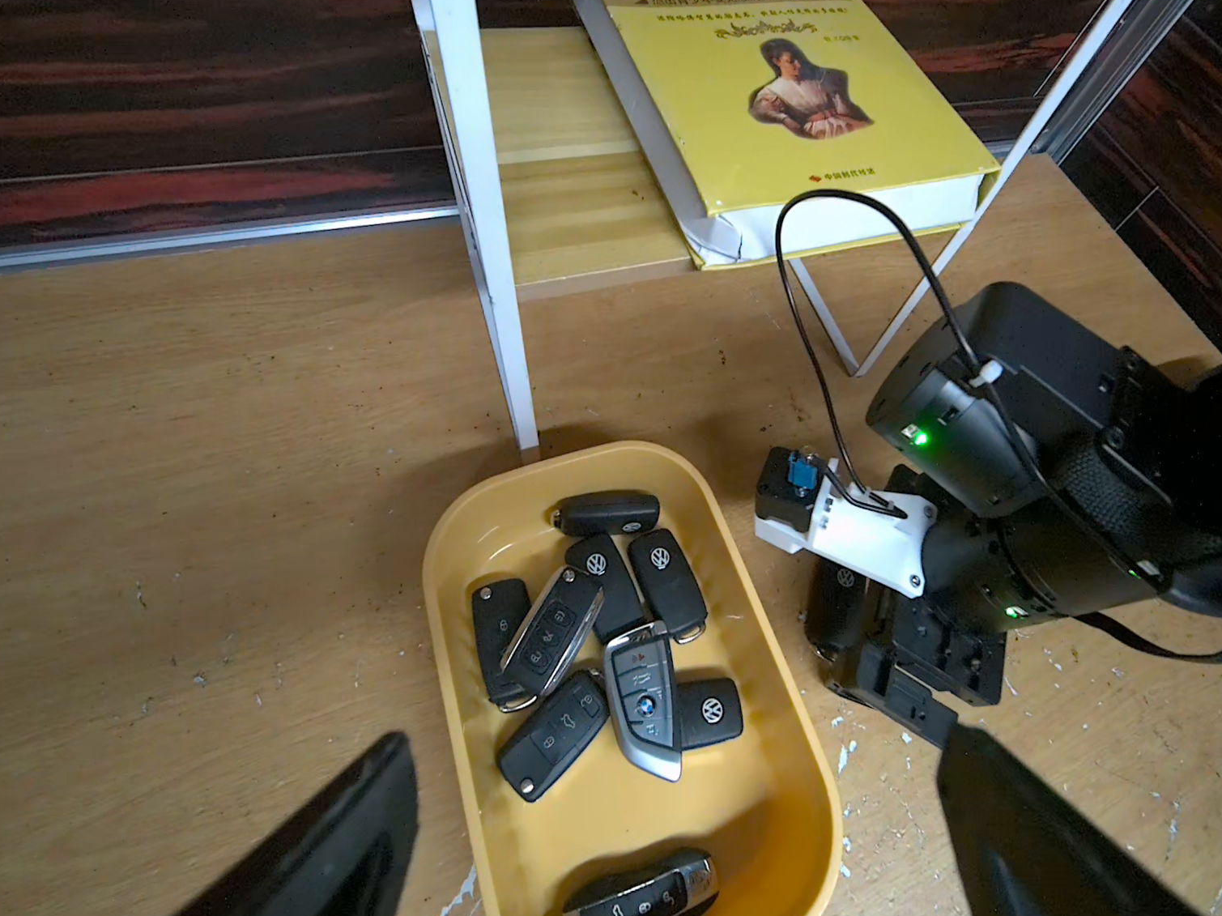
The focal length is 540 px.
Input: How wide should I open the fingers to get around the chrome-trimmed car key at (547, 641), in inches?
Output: 1.4in, roughly.
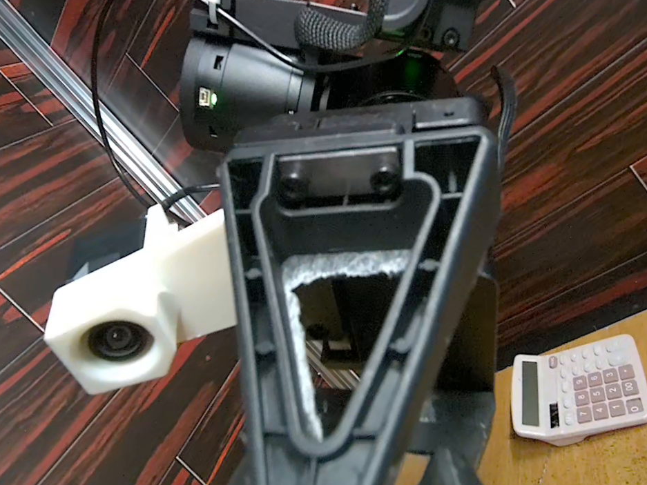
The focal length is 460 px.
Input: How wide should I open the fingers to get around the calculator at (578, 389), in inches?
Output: 3.9in, roughly.
